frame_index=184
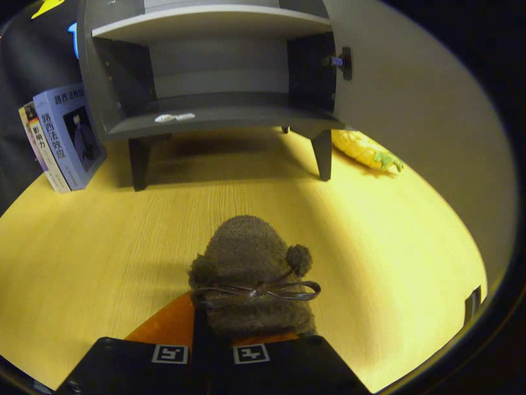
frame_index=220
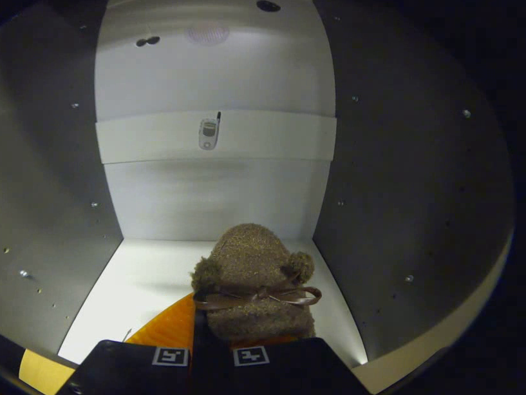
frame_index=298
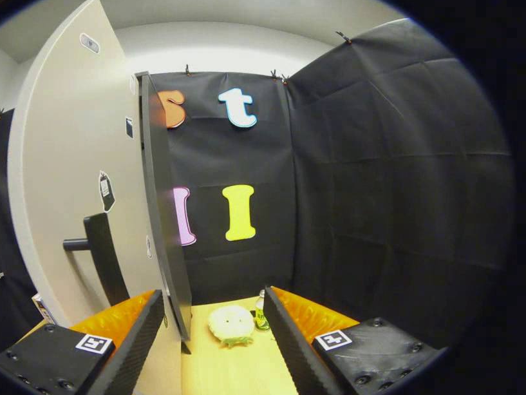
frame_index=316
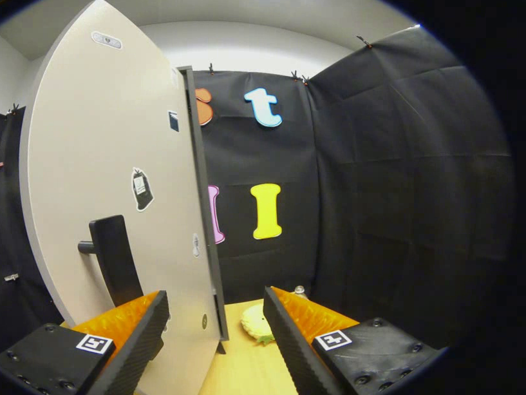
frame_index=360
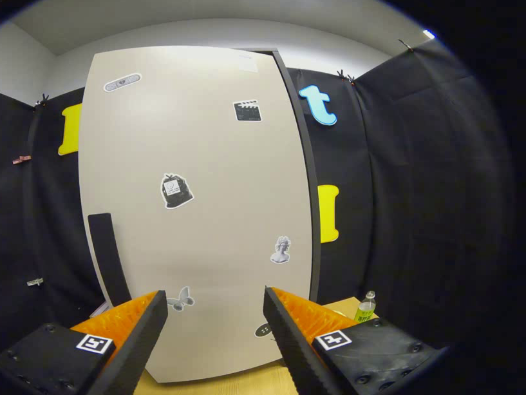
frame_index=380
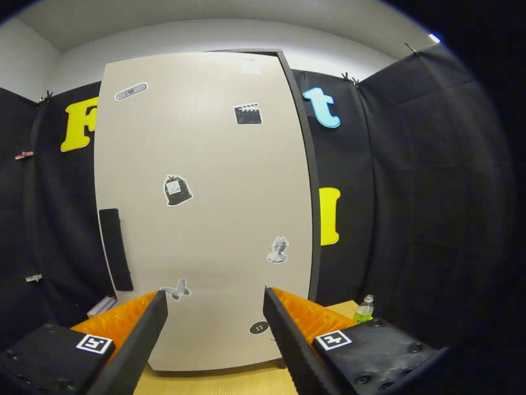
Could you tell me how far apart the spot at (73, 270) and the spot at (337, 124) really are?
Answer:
155.2 cm.
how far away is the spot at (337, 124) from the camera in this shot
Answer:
101.1 cm.
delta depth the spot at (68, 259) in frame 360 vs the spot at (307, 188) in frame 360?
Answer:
24.7 cm.
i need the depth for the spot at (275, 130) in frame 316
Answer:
108.1 cm.
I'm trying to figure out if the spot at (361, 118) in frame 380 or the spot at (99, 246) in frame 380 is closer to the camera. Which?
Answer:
The spot at (99, 246) in frame 380.
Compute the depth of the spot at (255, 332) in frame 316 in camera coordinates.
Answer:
54.1 cm.
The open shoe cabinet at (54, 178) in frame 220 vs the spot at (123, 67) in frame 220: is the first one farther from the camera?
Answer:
No.
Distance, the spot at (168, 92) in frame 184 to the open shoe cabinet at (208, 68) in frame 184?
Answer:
12.0 cm.
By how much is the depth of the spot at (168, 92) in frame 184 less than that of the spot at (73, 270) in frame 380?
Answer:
18.5 cm.
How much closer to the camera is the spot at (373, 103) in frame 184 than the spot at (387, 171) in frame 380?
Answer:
80.3 cm.
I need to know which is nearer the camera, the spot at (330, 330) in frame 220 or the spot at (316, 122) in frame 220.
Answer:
The spot at (330, 330) in frame 220.
